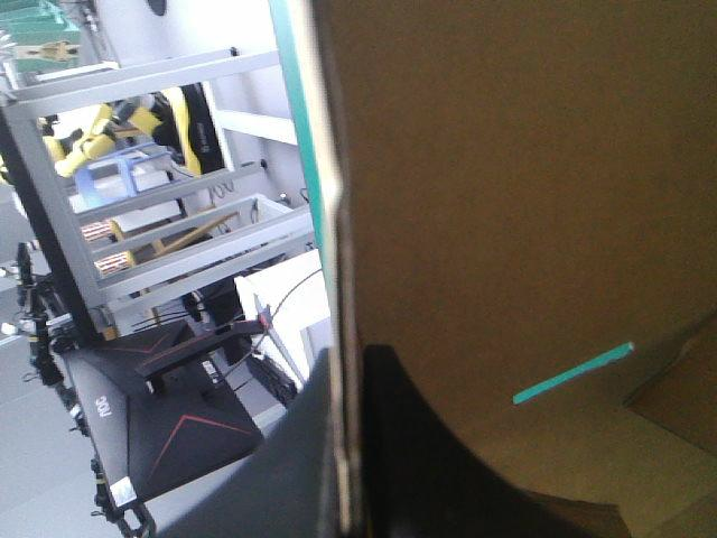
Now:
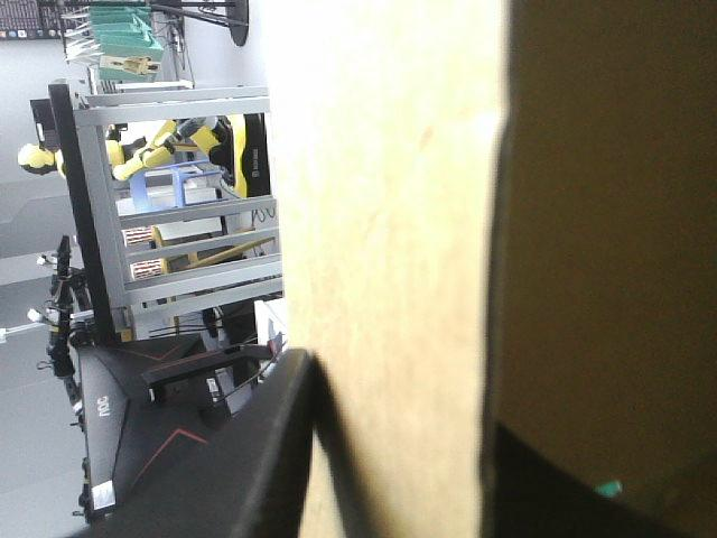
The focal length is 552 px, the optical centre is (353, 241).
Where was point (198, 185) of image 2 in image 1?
[147, 170]
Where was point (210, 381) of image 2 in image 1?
[205, 364]
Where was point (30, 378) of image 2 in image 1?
[19, 391]
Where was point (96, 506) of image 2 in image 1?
[118, 503]
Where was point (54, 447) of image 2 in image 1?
[58, 456]
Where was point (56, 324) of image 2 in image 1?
[34, 334]
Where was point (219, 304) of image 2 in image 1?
[195, 288]
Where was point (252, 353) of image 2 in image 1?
[243, 330]
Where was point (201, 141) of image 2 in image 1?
[141, 123]
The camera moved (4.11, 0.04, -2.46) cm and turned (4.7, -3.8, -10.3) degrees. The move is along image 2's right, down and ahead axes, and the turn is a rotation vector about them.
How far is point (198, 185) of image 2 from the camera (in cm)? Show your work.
Same point in image 1: (147, 170)
Lens distortion: small
With the camera's turn undone = (147, 170) rotated by (-4.7, 3.8, 10.3) degrees = (201, 185)
Shift in x = 201 − 198 = 3 px, too small to triangulate
Depth ≈ 531.1 cm
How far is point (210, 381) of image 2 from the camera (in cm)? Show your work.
Same point in image 1: (205, 364)
Lens distortion: small
With the camera's turn undone = (205, 364) rotated by (-4.7, 3.8, 10.3) degrees = (217, 384)
Shift in x = 217 − 210 = 7 px, too small to triangulate
Depth ≈ 246.7 cm
